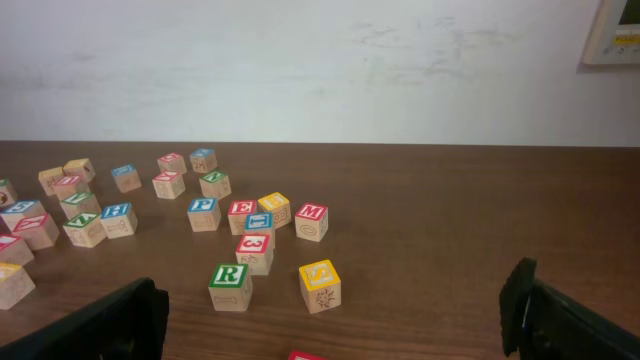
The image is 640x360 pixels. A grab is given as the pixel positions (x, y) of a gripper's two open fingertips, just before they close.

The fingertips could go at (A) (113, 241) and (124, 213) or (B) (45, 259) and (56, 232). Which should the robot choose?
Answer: A

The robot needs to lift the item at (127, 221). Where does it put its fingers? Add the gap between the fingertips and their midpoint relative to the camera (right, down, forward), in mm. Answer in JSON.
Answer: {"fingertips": [[68, 250], [141, 214]], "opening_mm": 88, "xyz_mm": [-262, 65, 404]}

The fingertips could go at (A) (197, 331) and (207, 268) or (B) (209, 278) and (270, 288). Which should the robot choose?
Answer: B

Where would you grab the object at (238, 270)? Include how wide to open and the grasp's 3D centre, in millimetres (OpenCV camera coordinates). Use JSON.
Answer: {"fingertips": [[206, 293], [261, 294]], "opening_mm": 54, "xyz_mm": [-79, 109, 308]}

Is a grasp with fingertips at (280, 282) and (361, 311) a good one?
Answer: Yes

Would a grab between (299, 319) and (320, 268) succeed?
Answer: Yes

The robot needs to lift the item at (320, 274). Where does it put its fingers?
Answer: [[292, 302], [345, 284]]

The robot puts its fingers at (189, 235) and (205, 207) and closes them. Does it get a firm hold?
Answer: Yes

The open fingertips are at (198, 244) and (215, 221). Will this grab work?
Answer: No

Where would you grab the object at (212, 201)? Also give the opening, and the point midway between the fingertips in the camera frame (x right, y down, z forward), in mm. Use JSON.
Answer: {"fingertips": [[208, 231], [222, 210]], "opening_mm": 45, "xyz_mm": [-129, 53, 413]}

